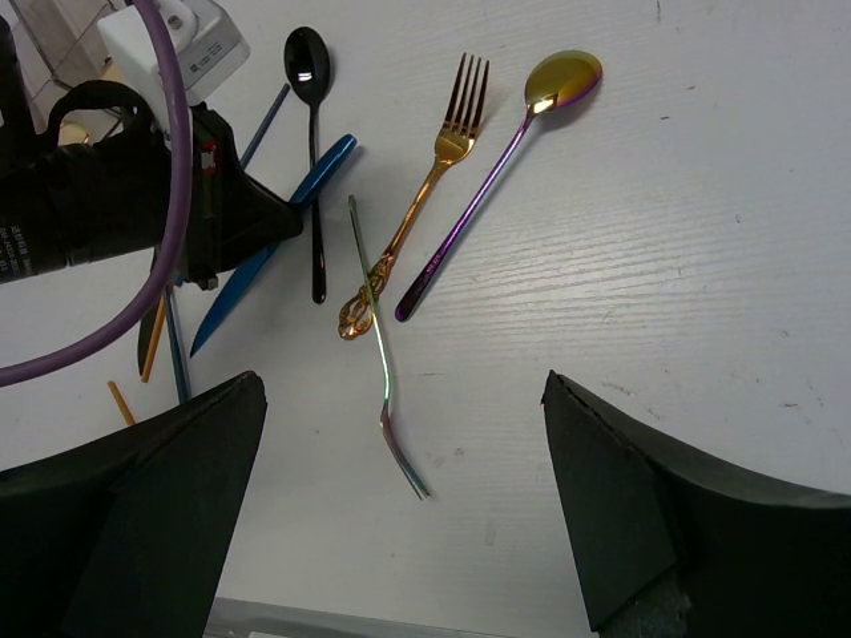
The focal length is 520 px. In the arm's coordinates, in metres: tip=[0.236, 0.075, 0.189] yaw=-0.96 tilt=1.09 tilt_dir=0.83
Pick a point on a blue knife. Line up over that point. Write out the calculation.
Blue knife: at (333, 160)
Spot straight below the gripper: (530, 397)
Offset right in the image ≈ -0.135 m
Offset up in the image ≈ 0.169 m
Image right, in the arm's axes = (cos(yaw), sin(yaw)) = (cos(-0.96), sin(-0.96)) = (0.574, -0.819)
Image up, in the arm's axes = (-sin(yaw), cos(yaw)) = (0.819, 0.574)
Move = offset right × image right + offset up × image up = -0.135 × (0.574, -0.819) + 0.169 × (0.819, 0.574) = (0.061, 0.208) m
New position = tip + move = (0.236, 0.075) + (0.061, 0.208) = (0.297, 0.283) m
Length of the move = √(0.061² + 0.208²) = 0.217 m
Lined up before moving (within 0.02 m)? 0.217 ≥ 0.02, so no
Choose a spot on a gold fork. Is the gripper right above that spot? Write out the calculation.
Gold fork: at (459, 132)
Spot straight below the gripper: (530, 397)
Offset right in the image ≈ -0.040 m
Offset up in the image ≈ 0.175 m
Image right, in the arm's axes = (cos(yaw), sin(yaw)) = (cos(-0.96), sin(-0.96)) = (0.574, -0.819)
Image up, in the arm's axes = (-sin(yaw), cos(yaw)) = (0.819, 0.574)
Move = offset right × image right + offset up × image up = -0.040 × (0.574, -0.819) + 0.175 × (0.819, 0.574) = (0.120, 0.133) m
New position = tip + move = (0.236, 0.075) + (0.120, 0.133) = (0.356, 0.208) m
Length of the move = √(0.120² + 0.133²) = 0.179 m
Lined up (within 0.02 m)? 0.179 ≥ 0.02, so no
